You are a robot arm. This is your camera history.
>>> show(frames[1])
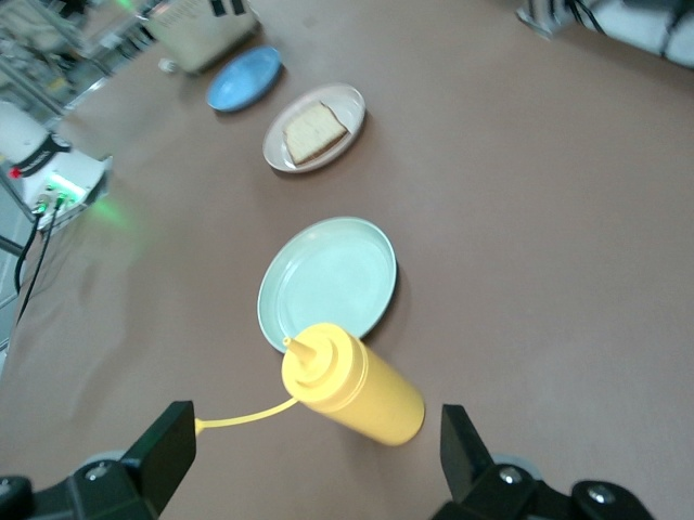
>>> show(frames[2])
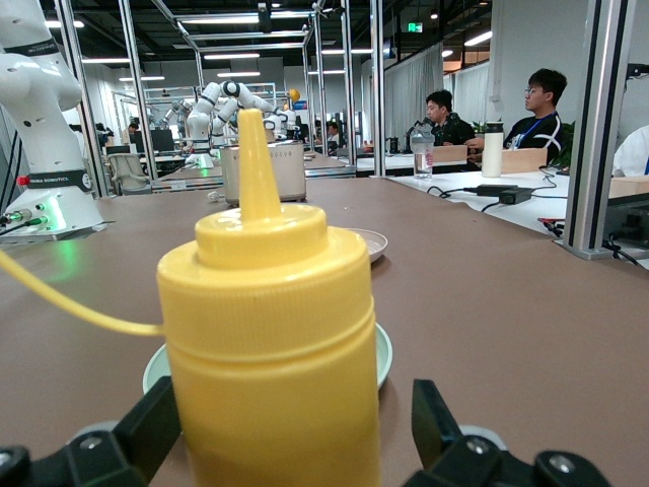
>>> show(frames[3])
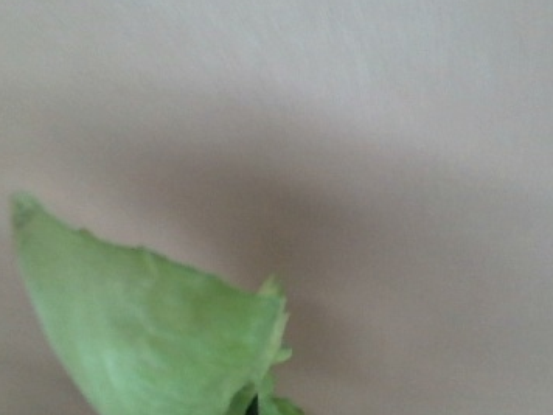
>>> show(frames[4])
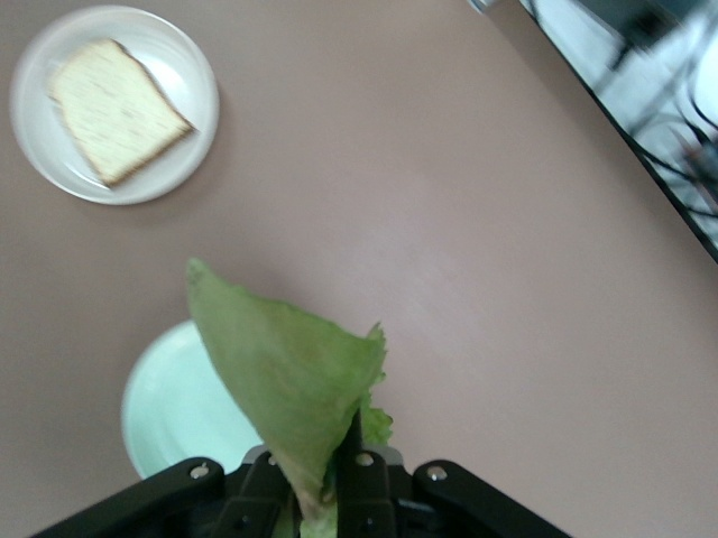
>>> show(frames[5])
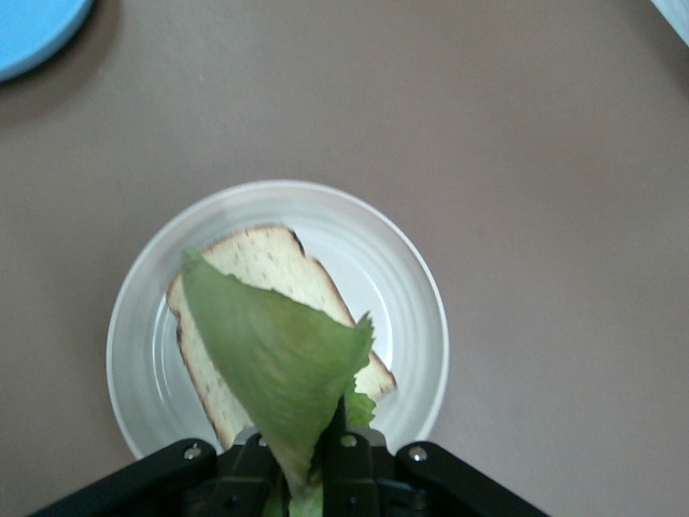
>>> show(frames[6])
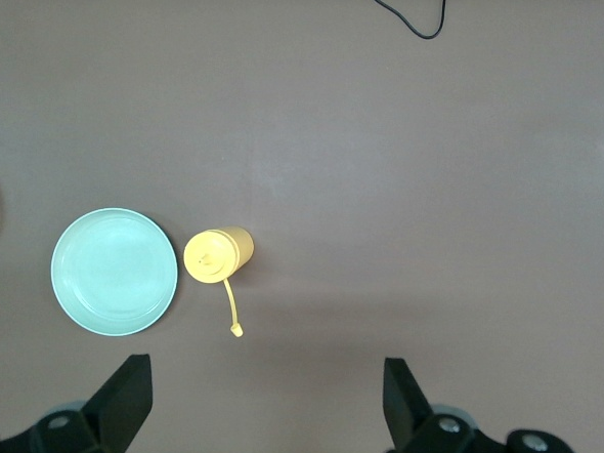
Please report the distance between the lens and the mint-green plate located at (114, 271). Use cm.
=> about 62 centimetres
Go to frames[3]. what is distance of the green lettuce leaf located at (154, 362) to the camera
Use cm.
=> about 12 centimetres
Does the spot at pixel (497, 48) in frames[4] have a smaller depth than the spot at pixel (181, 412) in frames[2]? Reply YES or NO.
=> NO
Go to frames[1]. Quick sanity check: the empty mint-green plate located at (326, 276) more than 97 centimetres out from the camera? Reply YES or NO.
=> NO
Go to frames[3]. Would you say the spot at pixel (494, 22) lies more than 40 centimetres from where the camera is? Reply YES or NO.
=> NO
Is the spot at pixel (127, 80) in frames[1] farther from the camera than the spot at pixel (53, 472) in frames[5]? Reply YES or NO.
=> YES
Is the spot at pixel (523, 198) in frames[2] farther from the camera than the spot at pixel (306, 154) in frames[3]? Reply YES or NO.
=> YES
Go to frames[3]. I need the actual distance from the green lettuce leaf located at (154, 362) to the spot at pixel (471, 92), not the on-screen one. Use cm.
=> about 15 centimetres
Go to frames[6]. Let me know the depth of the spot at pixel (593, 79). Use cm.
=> about 62 centimetres
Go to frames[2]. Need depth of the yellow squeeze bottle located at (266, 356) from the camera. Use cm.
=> about 9 centimetres
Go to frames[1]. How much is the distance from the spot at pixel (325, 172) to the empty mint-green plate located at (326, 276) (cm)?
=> about 21 centimetres
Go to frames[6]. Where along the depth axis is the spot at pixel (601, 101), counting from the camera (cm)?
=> about 62 centimetres
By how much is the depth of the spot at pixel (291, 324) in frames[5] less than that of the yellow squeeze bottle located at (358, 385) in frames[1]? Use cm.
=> 17 centimetres
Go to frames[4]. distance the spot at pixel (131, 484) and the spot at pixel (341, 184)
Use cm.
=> about 38 centimetres
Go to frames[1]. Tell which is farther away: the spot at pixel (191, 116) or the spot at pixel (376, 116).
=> the spot at pixel (191, 116)
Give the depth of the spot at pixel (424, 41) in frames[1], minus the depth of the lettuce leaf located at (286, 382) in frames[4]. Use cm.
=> 63 centimetres
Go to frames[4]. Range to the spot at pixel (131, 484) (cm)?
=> about 44 centimetres
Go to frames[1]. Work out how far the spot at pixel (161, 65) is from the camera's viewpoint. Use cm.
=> about 132 centimetres
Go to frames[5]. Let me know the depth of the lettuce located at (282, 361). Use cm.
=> about 13 centimetres
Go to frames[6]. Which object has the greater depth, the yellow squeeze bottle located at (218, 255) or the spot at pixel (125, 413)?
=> the yellow squeeze bottle located at (218, 255)
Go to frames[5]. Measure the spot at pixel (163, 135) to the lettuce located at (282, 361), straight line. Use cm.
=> about 23 centimetres
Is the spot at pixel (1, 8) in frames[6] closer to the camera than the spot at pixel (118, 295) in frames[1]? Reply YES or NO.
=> YES
